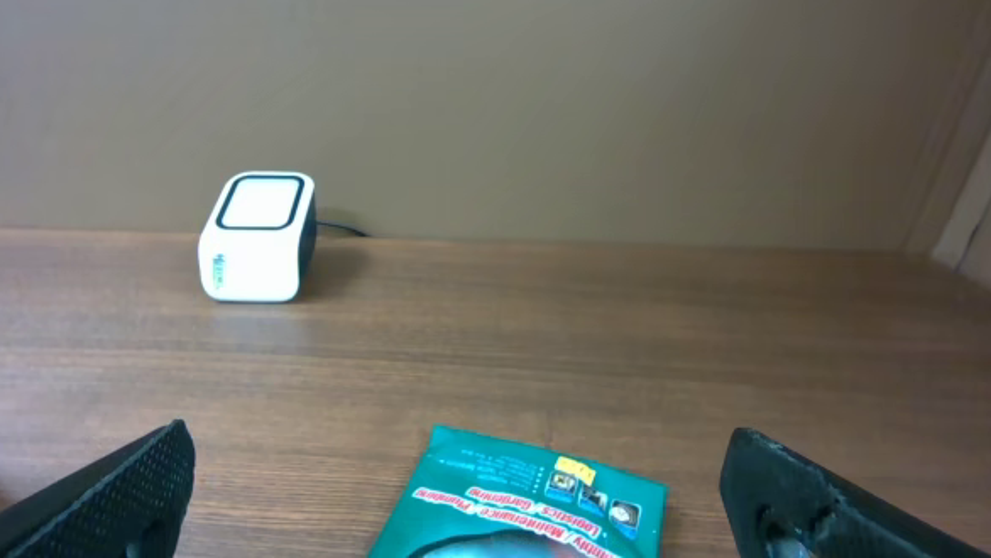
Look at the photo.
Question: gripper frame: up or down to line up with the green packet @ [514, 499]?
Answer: Down.

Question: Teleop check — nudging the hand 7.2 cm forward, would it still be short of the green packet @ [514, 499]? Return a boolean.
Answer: True

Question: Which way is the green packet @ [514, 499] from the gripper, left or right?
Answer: Right.

